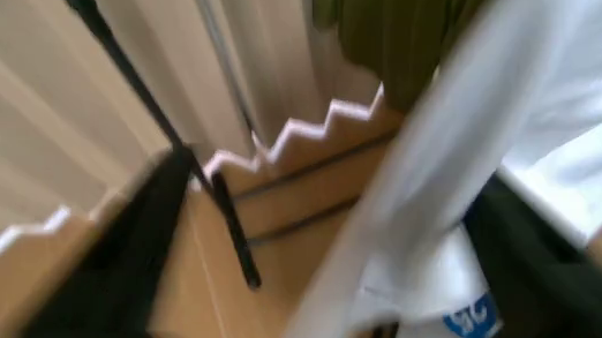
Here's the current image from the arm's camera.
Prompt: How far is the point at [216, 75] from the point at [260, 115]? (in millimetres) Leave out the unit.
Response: 228

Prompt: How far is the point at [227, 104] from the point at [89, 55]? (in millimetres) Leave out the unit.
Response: 350

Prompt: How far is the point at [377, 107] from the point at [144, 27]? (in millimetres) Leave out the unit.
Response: 809

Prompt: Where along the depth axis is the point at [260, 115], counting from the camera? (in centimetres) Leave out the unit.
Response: 111.9

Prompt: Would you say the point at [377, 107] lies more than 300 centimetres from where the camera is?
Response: No.

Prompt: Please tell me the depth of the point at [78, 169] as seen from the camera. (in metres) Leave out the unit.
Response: 1.105

